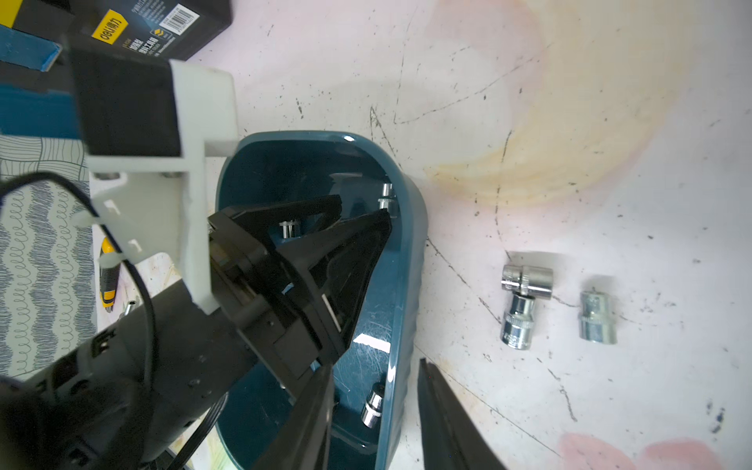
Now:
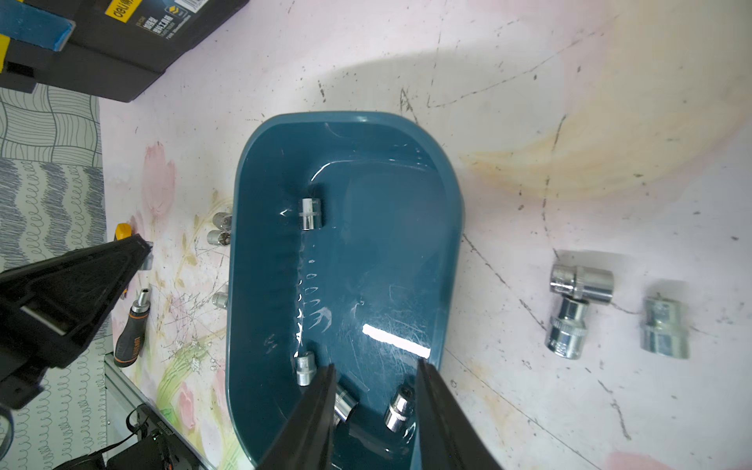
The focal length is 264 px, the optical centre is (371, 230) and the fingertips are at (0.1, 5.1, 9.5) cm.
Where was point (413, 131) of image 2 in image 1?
[372, 149]
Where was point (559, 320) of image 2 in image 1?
[511, 315]
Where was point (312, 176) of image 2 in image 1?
[291, 188]
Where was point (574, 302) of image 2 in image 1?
[522, 298]
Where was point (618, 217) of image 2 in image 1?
[558, 221]
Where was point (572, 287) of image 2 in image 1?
[519, 284]
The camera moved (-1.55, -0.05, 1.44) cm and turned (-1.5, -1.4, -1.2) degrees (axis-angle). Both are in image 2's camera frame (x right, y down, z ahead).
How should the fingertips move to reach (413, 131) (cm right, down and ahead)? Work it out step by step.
In image 1: (372, 149)
Lens distortion: small
With the camera's turn undone = (372, 149) rotated by (1.5, 1.4, 1.2) degrees = (380, 141)
Disparity in x = 380 − 413 = -33 px
Pixels from centre = 380 − 371 = 9 px
Depth = (focal length × move right − pixels from centre × move ahead) / disparity = (264 × (-1.55) − 9 × 1.44) / (-33) = (-409.2 − 12.96) / (-33) = -422.16 / (-33) = 12.8 cm
Right of the camera ≈ 2.0 cm
Down from the camera ≈ -4.5 cm
Offset = (right, down, depth) − fingertips = (2.0, -4.5, 12.8) − (0.1, 5.1, 9.5) = (1.9, -9.6, 3.3) cm
Between the fingers? no
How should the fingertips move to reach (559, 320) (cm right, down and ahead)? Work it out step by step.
In image 1: (511, 315)
Lens distortion: small
With the camera's turn undone = (511, 315) rotated by (1.5, 1.4, 1.2) degrees = (516, 311)
Disparity in x = 516 − 559 = -43 px
Pixels from centre = 516 − 371 = 145 px
Depth = (focal length × move right − pixels from centre × move ahead) / disparity = (264 × (-1.55) − 145 × 1.44) / (-43) = (-409.2 − 208.8) / (-43) = -618 / (-43) = 14.4 cm
Right of the camera ≈ 10.3 cm
Down from the camera ≈ 4.6 cm
Offset = (right, down, depth) − fingertips = (10.3, 4.6, 14.4) − (0.1, 5.1, 9.5) = (10.2, -0.5, 4.9) cm
Between the fingers? no
